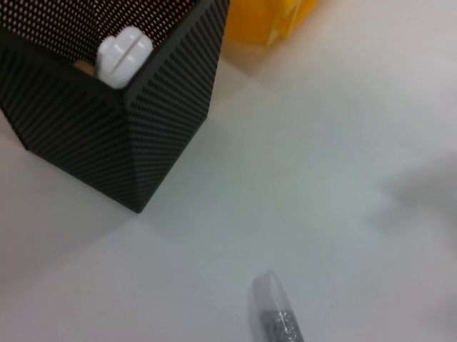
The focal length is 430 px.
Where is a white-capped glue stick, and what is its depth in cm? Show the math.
Location: (124, 55)
Opposite edges: (100, 81), (140, 30)
Span in the image = sqrt((140 - 100)**2 + (81 - 30)**2) = 65 px
True span ~ 1.9 cm
Distance from the camera = focal length * true span / span in the image = 430 * 1.9 / 65 = 12.6 cm
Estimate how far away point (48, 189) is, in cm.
22.2
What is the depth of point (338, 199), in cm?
24.2
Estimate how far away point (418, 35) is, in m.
0.302
